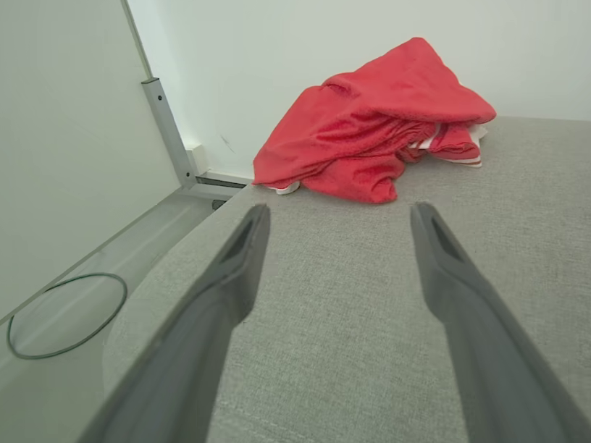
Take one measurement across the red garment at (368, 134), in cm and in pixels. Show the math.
True size ≈ 25.7 cm
Edges: (264, 184), (467, 88)
Size in the image = √((467 - 264)² + (184 - 88)²) = 225 px
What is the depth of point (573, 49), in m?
0.576
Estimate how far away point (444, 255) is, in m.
0.089
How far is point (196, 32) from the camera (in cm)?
85.2
